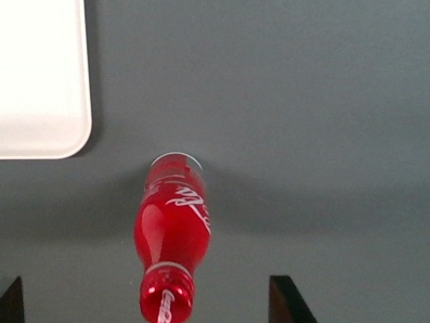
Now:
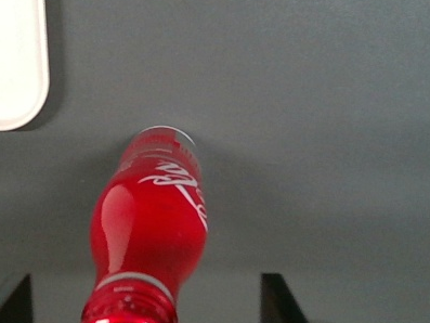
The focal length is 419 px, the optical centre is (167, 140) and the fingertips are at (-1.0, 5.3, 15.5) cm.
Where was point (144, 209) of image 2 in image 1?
[170, 222]
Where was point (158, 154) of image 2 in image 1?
[175, 180]
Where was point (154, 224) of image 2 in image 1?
[177, 232]
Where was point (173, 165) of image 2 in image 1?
[187, 189]
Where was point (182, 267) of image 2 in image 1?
[195, 258]
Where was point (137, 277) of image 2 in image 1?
[170, 264]
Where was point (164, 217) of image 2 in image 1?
[183, 227]
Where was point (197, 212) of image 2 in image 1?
[204, 223]
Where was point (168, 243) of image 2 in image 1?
[186, 244]
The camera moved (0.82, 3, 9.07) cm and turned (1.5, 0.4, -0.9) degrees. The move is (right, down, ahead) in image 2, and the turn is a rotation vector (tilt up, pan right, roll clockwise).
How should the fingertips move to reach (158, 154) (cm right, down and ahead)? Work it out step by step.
Match in image 1: (175, 180)
Lens distortion: small
With the camera's turn undone = (175, 180) rotated by (-1.5, -0.4, 0.9) degrees = (171, 191)
Disparity in y = 191 - 154 = 37 px
Pixels from centre = 191 - 140 = 51 px
Depth = (focal length * move down - pixels from centre * move ahead) / disparity = (419 * 3 - 51 * 9.07) / 37 = (1257 - 462.57) / 37 = 794.43 / 37 = 21.5 cm
Right of the camera = (x - centre x) * depth / focal length = (158 - 167) * 21.5 / 419 = -0.5 cm
Down from the camera = (y - centre y) * depth / focal length = (154 - 140) * 21.5 / 419 = 0.7 cm
Offset = (right, down, depth) - fingertips = (-0.5, 0.7, 21.5) - (-1.0, 5.3, 15.5) = (0.5, -4.6, 6.0) cm
Between the fingers? no
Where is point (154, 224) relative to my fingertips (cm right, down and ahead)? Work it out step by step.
Match in image 1: (177, 232)
Lens distortion: small
With the camera's turn undone = (177, 232) rotated by (-1.5, -0.4, 0.9) degrees = (173, 244)
Disparity in y = 244 - 224 = 20 px
Pixels from centre = 244 - 140 = 104 px
Depth = (focal length * move down - pixels from centre * move ahead) / disparity = (419 * 3 - 104 * 9.07) / 20 = (1257 - 943.28) / 20 = 313.72 / 20 = 15.7 cm
Right of the camera = (x - centre x) * depth / focal length = (154 - 167) * 15.7 / 419 = -0.5 cm
Down from the camera = (y - centre y) * depth / focal length = (224 - 140) * 15.7 / 419 = 3.1 cm
Offset = (right, down, depth) - fingertips = (-0.5, 3.1, 15.7) - (-1.0, 5.3, 15.5) = (0.5, -2.2, 0.2) cm
Between the fingers? no
